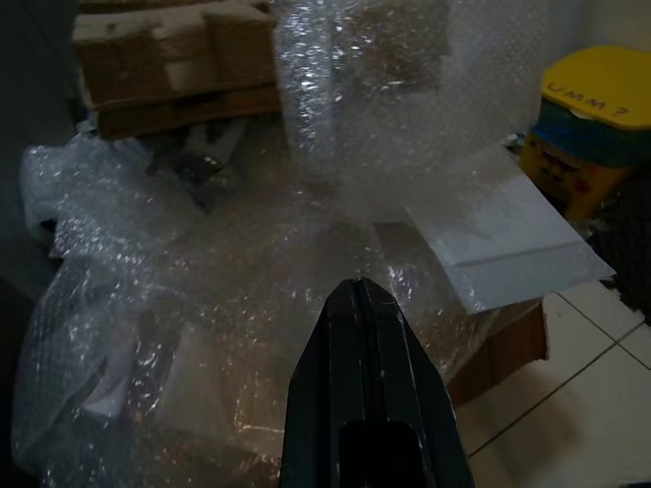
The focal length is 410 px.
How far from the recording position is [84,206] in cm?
36.1

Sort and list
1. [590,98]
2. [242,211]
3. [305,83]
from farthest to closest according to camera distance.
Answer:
[590,98] → [242,211] → [305,83]

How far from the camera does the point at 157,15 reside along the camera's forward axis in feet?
1.153

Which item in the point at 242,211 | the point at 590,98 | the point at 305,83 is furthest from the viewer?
the point at 590,98

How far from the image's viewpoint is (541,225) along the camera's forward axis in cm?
44.8

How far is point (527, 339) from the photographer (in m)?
0.534

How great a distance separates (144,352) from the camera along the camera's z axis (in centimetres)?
35.2

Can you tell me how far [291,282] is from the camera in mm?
373

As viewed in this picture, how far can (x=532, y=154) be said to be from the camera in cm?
85.7

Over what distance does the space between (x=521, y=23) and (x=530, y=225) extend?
211 mm

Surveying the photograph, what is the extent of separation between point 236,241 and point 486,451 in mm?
558

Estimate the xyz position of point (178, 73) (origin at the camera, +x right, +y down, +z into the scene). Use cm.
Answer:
(-11.9, -13.5, 31.6)

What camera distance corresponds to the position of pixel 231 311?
14.19 inches

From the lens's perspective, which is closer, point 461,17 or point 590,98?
point 461,17

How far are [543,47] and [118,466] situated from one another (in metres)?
0.593

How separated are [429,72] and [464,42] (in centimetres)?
5.4

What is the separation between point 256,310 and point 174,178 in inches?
5.37

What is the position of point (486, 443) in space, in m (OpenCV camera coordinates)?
(0.257, 0.325, 0.664)

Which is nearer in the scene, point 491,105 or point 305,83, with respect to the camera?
point 305,83

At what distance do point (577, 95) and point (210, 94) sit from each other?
28.77 inches

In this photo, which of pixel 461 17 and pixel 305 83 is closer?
pixel 305 83

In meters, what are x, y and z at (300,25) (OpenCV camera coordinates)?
(-0.022, -0.168, 0.309)

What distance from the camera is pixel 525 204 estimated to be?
46.1cm
